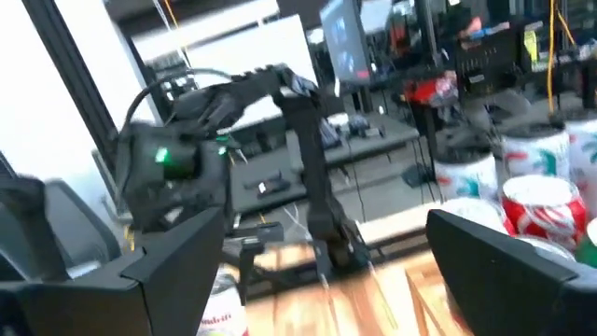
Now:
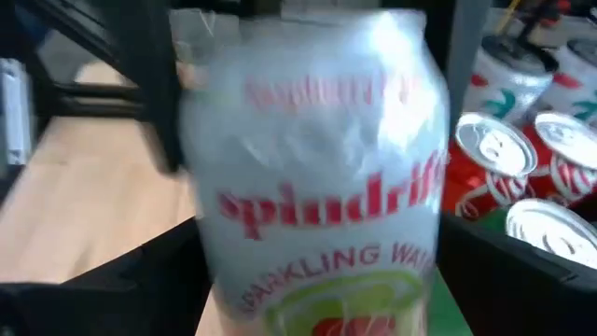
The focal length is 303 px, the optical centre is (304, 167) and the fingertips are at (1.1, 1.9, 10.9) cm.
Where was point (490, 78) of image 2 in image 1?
[450, 176]
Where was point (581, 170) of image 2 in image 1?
[551, 208]
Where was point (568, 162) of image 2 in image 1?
[538, 208]
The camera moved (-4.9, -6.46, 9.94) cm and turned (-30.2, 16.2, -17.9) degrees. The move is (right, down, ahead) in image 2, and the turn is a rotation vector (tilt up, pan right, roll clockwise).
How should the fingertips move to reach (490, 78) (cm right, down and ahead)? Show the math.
Same point in image 1: (450, 176)
Lens distortion: small
Without the rotation = (450, 176) rotated by (30.2, -16.2, 17.9) degrees = (379, 46)
Disparity in x = 379 - 490 = -111 px
Pixels from centre = 379 - 304 = 75 px
Depth = (focal length × move right - pixels from centre × move ahead) / disparity = (303 × (-4.9) - 75 × 9.94) / (-111) = (-1484.7 - 745.5) / (-111) = -2230.2 / (-111) = 20.1 cm
Right of the camera ≈ 12.5 cm
Down from the camera ≈ -6.0 cm
Offset = (right, down, depth) - fingertips = (12.5, -6.0, 20.1) - (1.1, 1.9, 10.9) = (11.4, -7.9, 9.2) cm
If I closed now, would that point be between the fingertips? no
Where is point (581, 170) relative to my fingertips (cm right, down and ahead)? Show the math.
Same point in image 1: (551, 208)
Lens distortion: small
Without the rotation = (551, 208) rotated by (30.2, -16.2, 17.9) degrees = (438, 104)
Disparity in x = 438 - 581 = -143 px
Pixels from centre = 438 - 304 = 134 px
Depth = (focal length × move right - pixels from centre × move ahead) / disparity = (303 × (-4.9) - 134 × 9.94) / (-143) = (-1484.7 - 1331.96) / (-143) = -2816.66 / (-143) = 19.7 cm
Right of the camera ≈ 18.3 cm
Down from the camera ≈ 0.2 cm
Offset = (right, down, depth) - fingertips = (18.3, 0.2, 19.7) - (1.1, 1.9, 10.9) = (17.2, -1.7, 8.8) cm
If I closed now, would that point be between the fingertips? no
